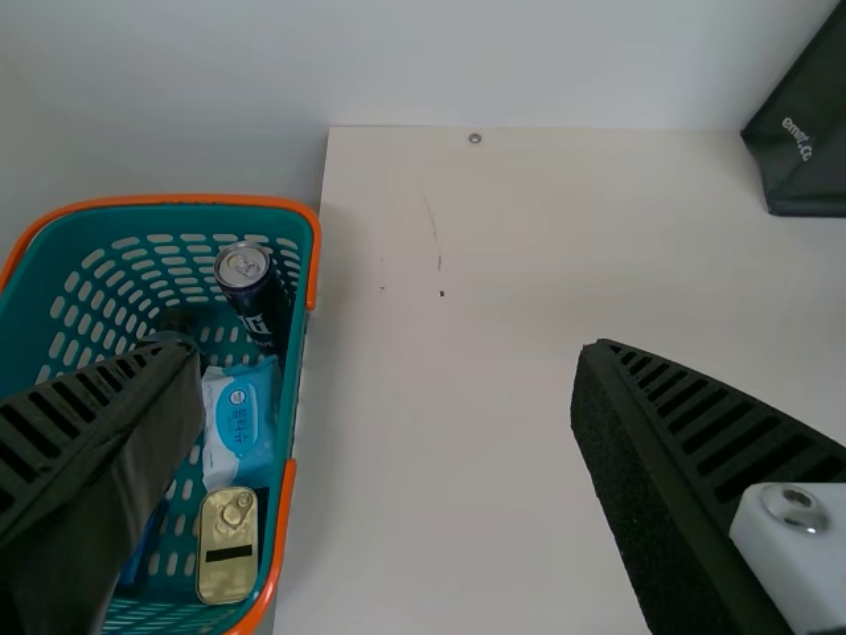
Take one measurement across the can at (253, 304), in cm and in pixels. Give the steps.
Physical span: about 5.4 cm
Edge pixels: (236, 313), (285, 289)
Span in pixels = sqrt((285 - 236)^2 + (313 - 289)^2) = 55 px
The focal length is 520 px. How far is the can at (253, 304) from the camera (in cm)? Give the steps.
Depth = focal length * physical span / span in pixels = 520 * 5.4 / 55 = 51.1 cm
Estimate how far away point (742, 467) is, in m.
0.075
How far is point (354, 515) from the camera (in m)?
0.410
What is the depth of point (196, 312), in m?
0.641
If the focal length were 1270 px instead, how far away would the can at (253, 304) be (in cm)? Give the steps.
Depth = focal length * physical span / span in pixels = 1270 * 5.4 / 55 = 124.7 cm
